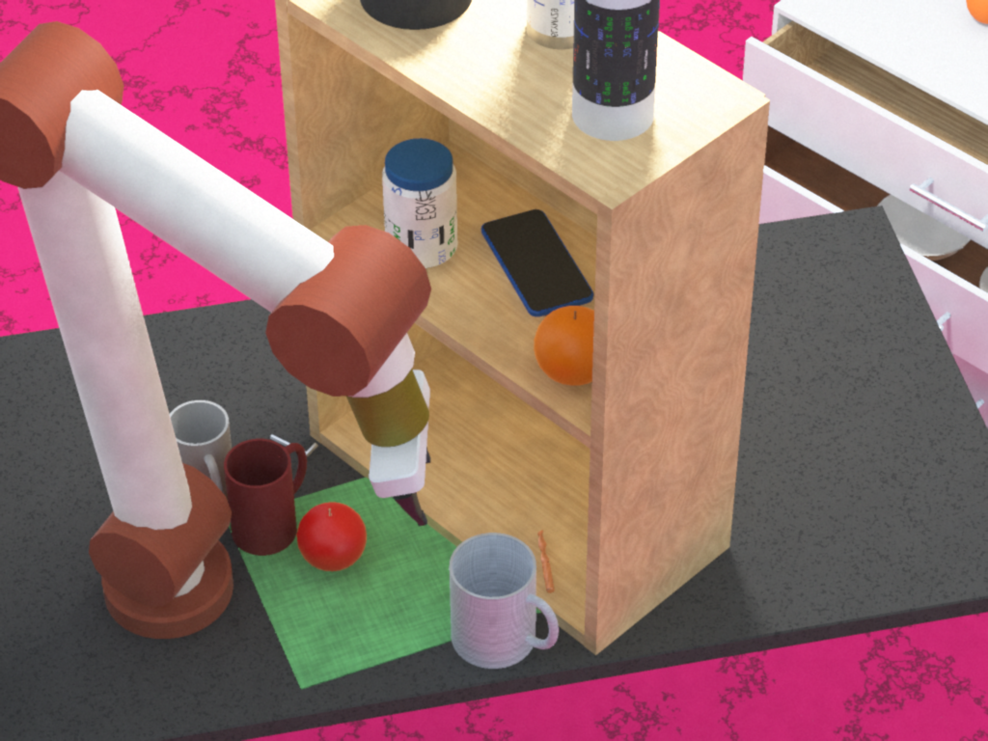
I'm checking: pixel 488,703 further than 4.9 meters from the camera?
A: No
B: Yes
A
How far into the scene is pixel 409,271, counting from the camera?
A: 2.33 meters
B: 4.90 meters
A
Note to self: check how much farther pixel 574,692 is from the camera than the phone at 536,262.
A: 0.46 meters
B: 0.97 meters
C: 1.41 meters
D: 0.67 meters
B
